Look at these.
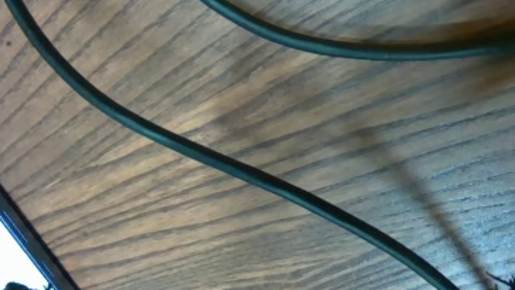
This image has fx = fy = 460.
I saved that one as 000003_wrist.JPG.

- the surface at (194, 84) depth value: 6.2 inches
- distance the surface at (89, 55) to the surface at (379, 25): 4.1 inches
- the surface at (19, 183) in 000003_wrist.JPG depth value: 8.5 inches
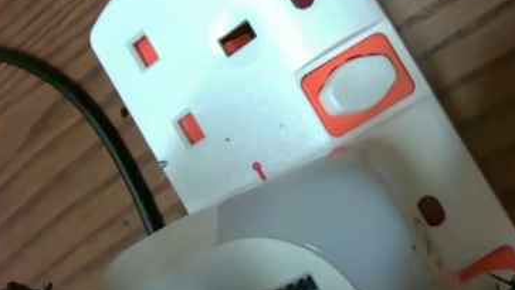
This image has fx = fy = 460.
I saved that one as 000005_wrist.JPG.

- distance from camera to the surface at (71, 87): 6.1 inches
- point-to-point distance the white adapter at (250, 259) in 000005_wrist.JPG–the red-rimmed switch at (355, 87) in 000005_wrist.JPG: 1.8 inches
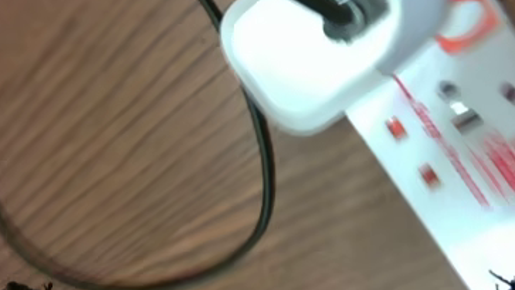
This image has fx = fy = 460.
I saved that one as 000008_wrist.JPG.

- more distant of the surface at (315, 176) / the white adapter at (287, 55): the surface at (315, 176)
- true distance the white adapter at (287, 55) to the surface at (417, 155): 2.6 inches
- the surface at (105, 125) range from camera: 9.5 inches
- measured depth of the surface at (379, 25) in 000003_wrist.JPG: 5.0 inches
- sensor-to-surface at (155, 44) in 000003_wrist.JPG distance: 6.2 inches
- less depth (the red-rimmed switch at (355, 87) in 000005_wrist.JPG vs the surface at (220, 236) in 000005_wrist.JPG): the surface at (220, 236) in 000005_wrist.JPG
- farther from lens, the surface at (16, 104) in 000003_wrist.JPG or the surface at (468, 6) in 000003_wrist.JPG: the surface at (16, 104) in 000003_wrist.JPG
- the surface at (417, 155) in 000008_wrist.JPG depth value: 6.8 inches
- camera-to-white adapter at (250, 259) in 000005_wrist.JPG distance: 3.0 inches
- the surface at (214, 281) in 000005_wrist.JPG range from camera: 3.1 inches
